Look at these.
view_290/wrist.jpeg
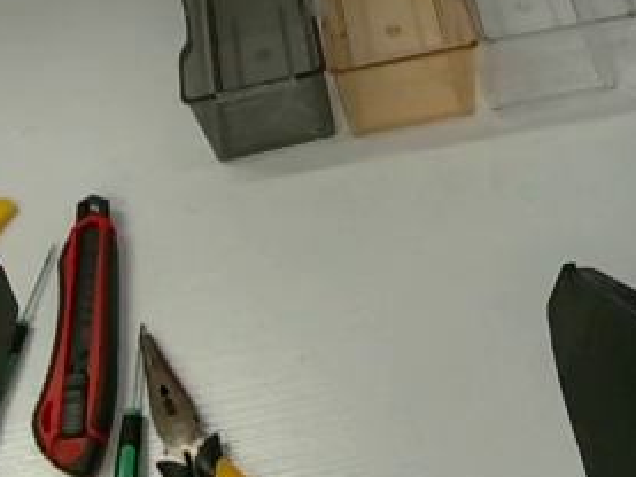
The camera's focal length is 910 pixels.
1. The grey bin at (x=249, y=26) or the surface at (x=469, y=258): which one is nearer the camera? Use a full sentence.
In this photo, of the grey bin at (x=249, y=26) and the surface at (x=469, y=258), the one closer to the camera is the surface at (x=469, y=258).
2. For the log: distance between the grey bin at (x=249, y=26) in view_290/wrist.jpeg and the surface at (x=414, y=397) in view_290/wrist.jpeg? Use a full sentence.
Going straight from the grey bin at (x=249, y=26) in view_290/wrist.jpeg to the surface at (x=414, y=397) in view_290/wrist.jpeg covers 27.0 centimetres.
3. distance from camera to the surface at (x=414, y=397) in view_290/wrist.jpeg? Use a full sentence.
In camera coordinates, the surface at (x=414, y=397) in view_290/wrist.jpeg has a depth of 44.4 centimetres.
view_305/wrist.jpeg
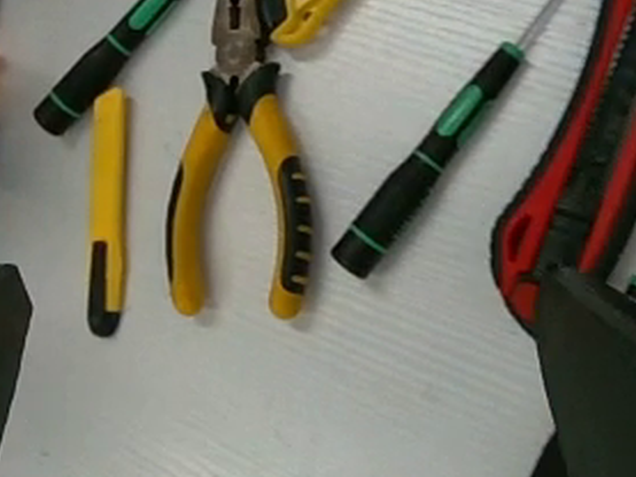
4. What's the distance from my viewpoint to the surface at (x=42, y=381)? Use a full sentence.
The surface at (x=42, y=381) is at a depth of 38.3 centimetres.
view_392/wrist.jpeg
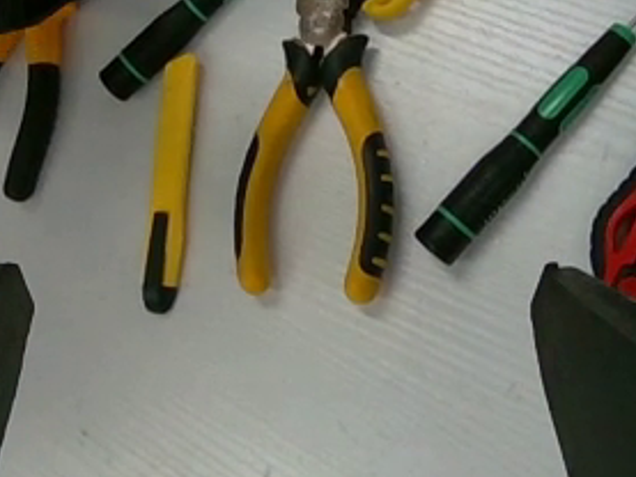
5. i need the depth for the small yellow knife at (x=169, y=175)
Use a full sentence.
In camera coordinates, the small yellow knife at (x=169, y=175) has a depth of 35.2 centimetres.
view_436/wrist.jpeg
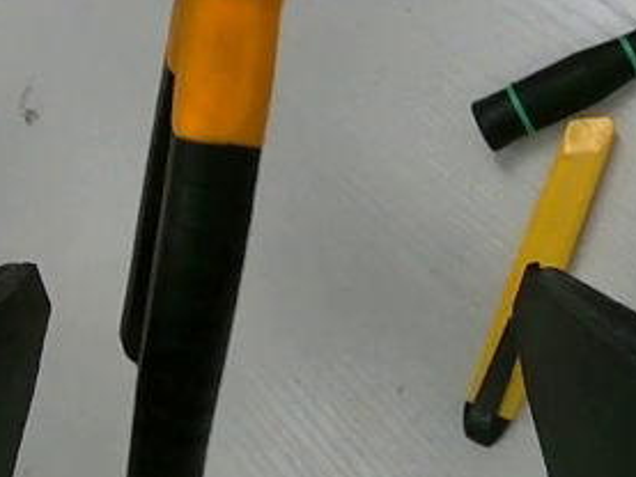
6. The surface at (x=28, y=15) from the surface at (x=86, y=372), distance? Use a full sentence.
The estimated distance from the surface at (x=86, y=372) to the surface at (x=28, y=15) is 15.6 centimetres.
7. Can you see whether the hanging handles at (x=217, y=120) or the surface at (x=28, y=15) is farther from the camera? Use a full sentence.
Looking at the hanging handles at (x=217, y=120) and the surface at (x=28, y=15), the one further back is the surface at (x=28, y=15).
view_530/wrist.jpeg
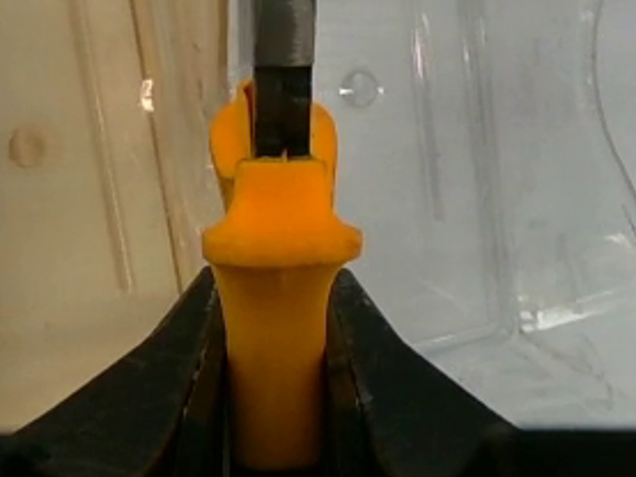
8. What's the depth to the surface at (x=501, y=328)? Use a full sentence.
Seen from the camera, the surface at (x=501, y=328) lies at a depth of 25.1 centimetres.
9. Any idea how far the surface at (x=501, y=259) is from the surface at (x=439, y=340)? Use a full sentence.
In the real scene, the surface at (x=501, y=259) and the surface at (x=439, y=340) are separated by 2.7 centimetres, point to point.
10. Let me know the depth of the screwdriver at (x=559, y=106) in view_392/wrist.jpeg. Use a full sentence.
The distance between the camera and the screwdriver at (x=559, y=106) in view_392/wrist.jpeg comes out to 29.5 centimetres.
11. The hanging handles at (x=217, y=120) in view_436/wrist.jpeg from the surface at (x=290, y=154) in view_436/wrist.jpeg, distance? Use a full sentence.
The surface at (x=290, y=154) in view_436/wrist.jpeg lies at a distance from the hanging handles at (x=217, y=120) in view_436/wrist.jpeg of about 20.5 centimetres.
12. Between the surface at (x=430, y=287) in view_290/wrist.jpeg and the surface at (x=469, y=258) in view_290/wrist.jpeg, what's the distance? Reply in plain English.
Straight-line distance, the surface at (x=430, y=287) in view_290/wrist.jpeg to the surface at (x=469, y=258) in view_290/wrist.jpeg: 2.6 centimetres.
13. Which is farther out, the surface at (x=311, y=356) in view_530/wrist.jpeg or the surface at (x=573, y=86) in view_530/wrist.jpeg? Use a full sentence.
When the surface at (x=311, y=356) in view_530/wrist.jpeg and the surface at (x=573, y=86) in view_530/wrist.jpeg are compared by camera distance, the farther is the surface at (x=573, y=86) in view_530/wrist.jpeg.
